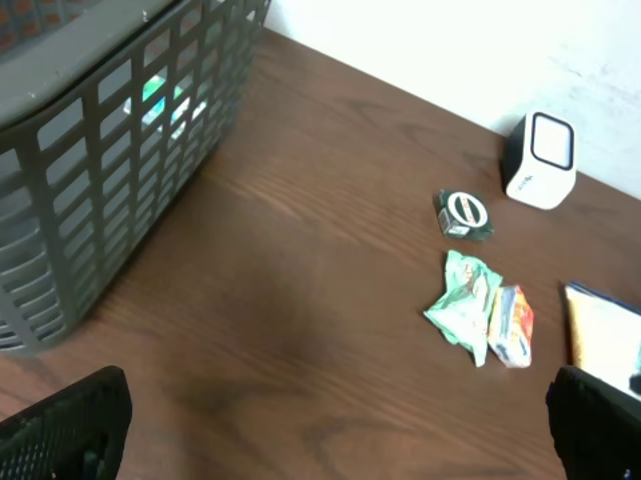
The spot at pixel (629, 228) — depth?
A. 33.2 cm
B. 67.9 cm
B

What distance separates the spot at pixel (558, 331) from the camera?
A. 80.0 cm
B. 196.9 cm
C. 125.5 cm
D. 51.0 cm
D

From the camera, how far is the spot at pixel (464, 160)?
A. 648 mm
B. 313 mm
A

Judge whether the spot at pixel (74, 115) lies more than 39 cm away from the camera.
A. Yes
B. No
B

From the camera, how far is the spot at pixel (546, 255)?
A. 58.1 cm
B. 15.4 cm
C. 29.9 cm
A

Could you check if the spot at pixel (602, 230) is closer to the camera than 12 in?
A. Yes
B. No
B

